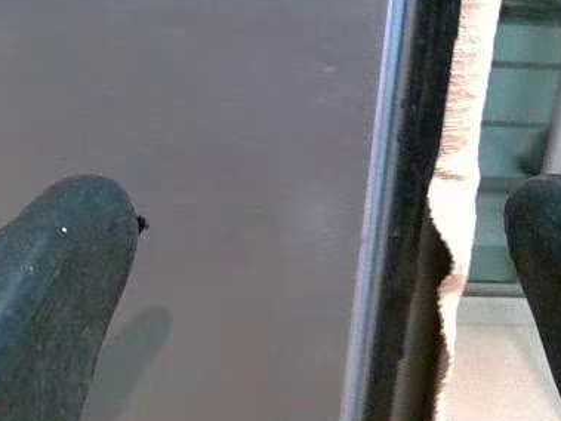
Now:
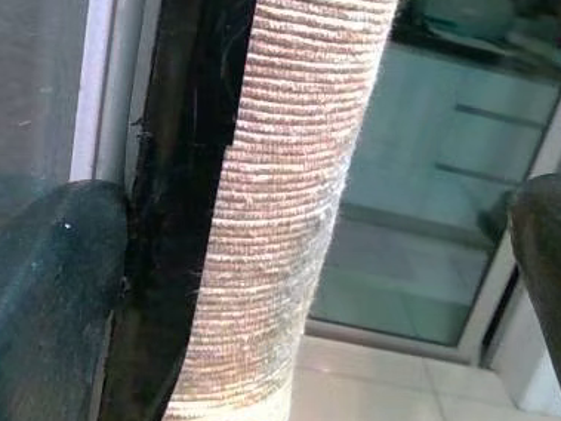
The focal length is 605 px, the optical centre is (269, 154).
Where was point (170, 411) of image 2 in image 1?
hidden
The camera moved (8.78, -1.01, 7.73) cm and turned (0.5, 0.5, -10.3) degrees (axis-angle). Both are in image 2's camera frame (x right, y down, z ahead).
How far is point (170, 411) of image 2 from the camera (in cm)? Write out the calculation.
In image 1: hidden, so can't triangulate
Depth ≈ 11.1 cm
